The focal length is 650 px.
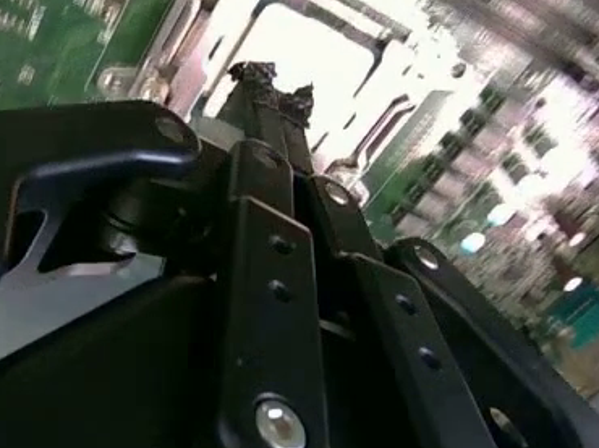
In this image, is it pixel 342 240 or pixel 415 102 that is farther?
pixel 415 102

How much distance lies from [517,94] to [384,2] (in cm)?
5.7

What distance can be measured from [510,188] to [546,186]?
14 millimetres

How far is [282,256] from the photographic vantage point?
92mm

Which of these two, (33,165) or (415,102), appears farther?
(415,102)

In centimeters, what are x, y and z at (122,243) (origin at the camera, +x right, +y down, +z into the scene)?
(-3.0, 0.3, 10.7)

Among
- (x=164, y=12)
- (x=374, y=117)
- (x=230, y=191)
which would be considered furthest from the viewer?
(x=374, y=117)

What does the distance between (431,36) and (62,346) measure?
0.16m

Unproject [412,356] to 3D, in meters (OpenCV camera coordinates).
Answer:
(0.014, 0.017, 0.086)

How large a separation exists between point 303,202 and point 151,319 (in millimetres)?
52

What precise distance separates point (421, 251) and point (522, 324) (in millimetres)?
176

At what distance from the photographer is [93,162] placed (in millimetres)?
94

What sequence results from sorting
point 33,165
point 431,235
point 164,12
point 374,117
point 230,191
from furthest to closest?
point 431,235
point 374,117
point 164,12
point 230,191
point 33,165

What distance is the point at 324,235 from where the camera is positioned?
112 mm

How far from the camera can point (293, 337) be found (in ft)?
0.26

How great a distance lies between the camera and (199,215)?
0.11 m

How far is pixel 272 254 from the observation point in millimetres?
91

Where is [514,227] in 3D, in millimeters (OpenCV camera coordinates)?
(78, 1, 248)

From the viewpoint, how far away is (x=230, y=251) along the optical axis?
88mm

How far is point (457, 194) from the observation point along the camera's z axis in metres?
0.23

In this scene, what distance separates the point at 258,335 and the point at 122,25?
0.466 feet

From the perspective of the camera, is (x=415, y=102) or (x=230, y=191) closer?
(x=230, y=191)

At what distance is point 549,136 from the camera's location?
0.742 feet
